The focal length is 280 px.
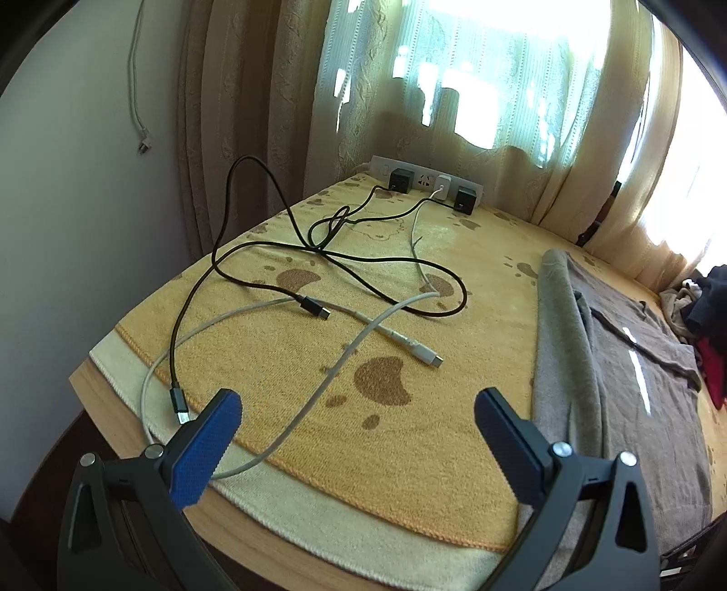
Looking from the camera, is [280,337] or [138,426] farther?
[280,337]

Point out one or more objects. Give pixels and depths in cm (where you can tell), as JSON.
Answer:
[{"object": "black cable", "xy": [336, 255]}, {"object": "yellow blanket", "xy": [455, 409], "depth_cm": 17.7}, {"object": "grey sweater", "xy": [609, 364]}, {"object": "power strip", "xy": [425, 180], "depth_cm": 53.1}, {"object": "curtains", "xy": [255, 114], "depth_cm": 56.8}]

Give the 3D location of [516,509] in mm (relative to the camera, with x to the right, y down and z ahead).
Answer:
(100, 126, 121)

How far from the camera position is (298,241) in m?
0.32

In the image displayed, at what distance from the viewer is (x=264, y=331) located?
208mm

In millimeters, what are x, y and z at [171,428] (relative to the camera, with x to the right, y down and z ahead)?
(-119, 75, 136)

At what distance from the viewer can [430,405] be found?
179 mm

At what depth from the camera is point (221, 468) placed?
0.13 m

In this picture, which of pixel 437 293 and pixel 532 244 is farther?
pixel 532 244

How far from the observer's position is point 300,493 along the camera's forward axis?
0.417 feet

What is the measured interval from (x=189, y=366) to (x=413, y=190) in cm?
53.0

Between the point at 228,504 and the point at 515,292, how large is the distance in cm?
34.9

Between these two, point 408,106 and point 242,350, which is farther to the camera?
point 408,106

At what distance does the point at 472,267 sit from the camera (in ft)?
1.09

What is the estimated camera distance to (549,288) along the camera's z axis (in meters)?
0.30

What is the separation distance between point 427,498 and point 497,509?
0.158 ft

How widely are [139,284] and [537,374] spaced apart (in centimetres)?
105.5

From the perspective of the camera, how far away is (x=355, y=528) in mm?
115
